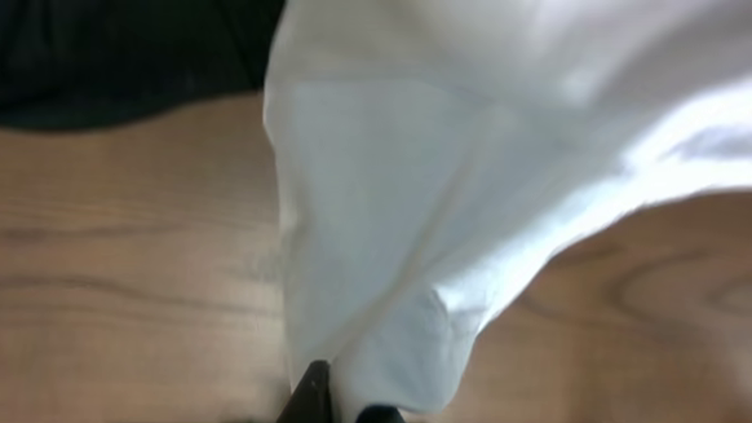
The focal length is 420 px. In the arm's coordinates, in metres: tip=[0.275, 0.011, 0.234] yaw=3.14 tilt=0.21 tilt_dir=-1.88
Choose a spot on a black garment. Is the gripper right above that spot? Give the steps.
Black garment: at (41, 64)
Spot straight below the gripper: (321, 196)
Offset right in the picture ≈ -0.183 m
Offset up in the picture ≈ 0.094 m
Picture right, in the arm's axes = (cos(yaw), sin(yaw)) = (cos(3.14), sin(3.14)) = (-1.000, 0.002)
Picture up, in the arm's axes = (-sin(yaw), cos(yaw)) = (-0.002, -1.000)
Move = offset right × picture right + offset up × picture up = -0.183 × (-1.000, 0.002) + 0.094 × (-0.002, -1.000) = (0.183, -0.094) m
Target = tip + move = (0.275, 0.011) + (0.183, -0.094) = (0.458, -0.083) m
Length of the move = √(0.183² + (-0.094)²) = 0.206 m
Lined up (within 0.02 m)? 0.206 ≥ 0.02, so no
